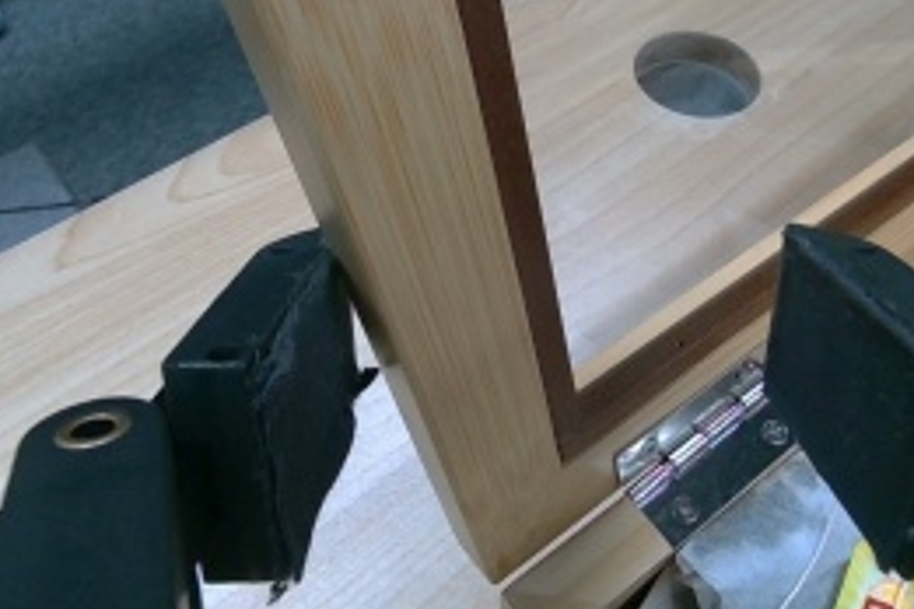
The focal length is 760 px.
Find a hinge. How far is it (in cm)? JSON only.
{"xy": [719, 439], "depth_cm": 14.0}
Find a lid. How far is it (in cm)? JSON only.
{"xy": [523, 295], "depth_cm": 10.0}
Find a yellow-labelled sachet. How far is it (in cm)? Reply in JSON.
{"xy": [884, 607], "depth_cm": 14.2}
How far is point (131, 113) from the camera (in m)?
1.178
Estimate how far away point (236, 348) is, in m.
0.074
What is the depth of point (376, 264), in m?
0.078
